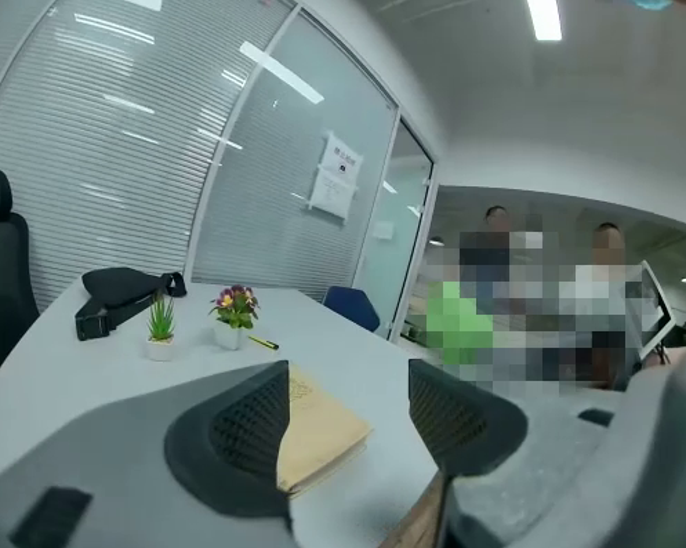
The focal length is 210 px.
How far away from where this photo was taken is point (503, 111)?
1727 millimetres

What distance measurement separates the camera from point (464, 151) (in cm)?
206.0

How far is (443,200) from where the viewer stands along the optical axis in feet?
8.137

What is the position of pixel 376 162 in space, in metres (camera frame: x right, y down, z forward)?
(0.246, -0.835, 1.417)

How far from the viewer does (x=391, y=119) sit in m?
1.416

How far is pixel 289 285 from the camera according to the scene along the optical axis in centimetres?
118.2

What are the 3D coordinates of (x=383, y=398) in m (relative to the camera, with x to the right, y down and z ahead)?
(0.086, 0.274, 0.418)

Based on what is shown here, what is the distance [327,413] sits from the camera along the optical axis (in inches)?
11.25

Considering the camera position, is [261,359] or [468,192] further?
[468,192]

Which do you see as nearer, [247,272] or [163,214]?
[163,214]

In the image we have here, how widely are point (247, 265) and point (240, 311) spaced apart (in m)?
0.613

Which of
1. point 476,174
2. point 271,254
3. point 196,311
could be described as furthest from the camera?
point 476,174

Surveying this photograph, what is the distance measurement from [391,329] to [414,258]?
863mm

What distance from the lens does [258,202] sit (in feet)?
3.066

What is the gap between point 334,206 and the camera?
124.7 cm

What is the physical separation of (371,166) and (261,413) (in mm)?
1593

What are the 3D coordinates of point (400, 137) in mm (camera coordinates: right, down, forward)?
(540, -1273, 1672)

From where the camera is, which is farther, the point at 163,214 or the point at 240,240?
the point at 240,240

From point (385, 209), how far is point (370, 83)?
3.395ft

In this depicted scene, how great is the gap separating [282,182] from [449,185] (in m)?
2.054

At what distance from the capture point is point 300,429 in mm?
242

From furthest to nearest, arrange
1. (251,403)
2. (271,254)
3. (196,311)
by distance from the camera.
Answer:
(271,254), (196,311), (251,403)

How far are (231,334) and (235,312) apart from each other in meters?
0.058
